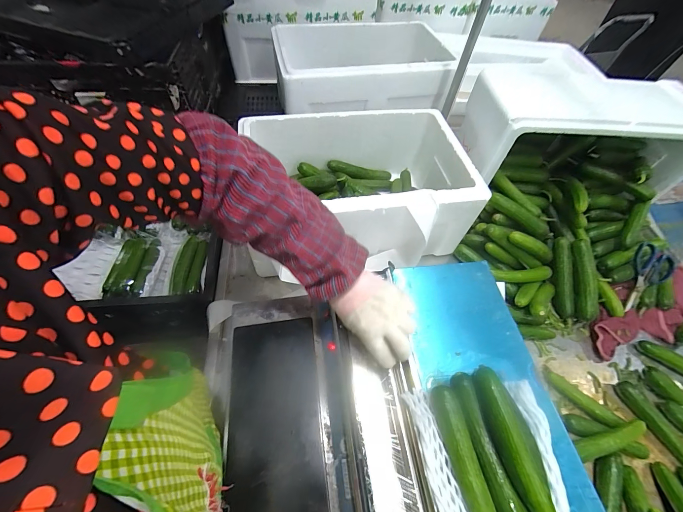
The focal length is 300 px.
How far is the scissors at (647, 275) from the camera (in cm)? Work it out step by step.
Opposite edges: (644, 242), (632, 309)
Physical size parallel to the image plane: about 14.4 cm
Size in pixels = sqrt((644 - 632)^2 + (309 - 242)^2) = 68 px
Distance = focal length * physical size / size in pixels = 300 * 14.4 / 68 = 63.5 cm
